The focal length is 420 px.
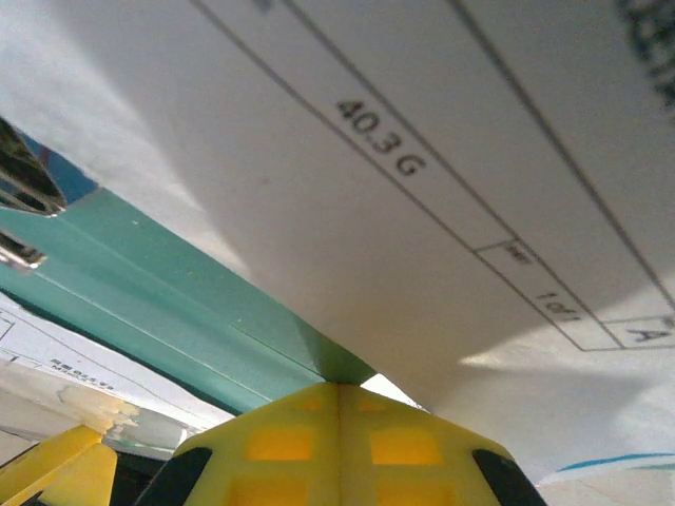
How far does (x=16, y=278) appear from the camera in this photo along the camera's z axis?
0.084m

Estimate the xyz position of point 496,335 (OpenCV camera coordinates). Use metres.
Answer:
(0.024, 0.012, 0.061)

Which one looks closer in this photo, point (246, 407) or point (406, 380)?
point (406, 380)

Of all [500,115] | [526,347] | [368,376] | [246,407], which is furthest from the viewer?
[246,407]

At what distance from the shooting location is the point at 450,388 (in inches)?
3.03

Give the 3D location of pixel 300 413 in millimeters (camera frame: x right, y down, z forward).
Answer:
(-6, 29, 75)

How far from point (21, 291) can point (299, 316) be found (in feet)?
0.216

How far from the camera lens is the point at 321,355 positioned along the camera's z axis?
0.264ft

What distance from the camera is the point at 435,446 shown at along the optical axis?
0.217 feet

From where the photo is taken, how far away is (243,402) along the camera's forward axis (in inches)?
4.48

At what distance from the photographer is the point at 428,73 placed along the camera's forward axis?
0.032 metres

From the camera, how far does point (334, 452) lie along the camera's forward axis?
2.44 inches

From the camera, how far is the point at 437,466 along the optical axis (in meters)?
0.059

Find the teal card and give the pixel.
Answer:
(158, 290)

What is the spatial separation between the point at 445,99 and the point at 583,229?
0.022 metres

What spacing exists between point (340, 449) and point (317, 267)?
0.030 m

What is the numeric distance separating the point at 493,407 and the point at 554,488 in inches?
2.20

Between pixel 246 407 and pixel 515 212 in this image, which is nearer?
pixel 515 212
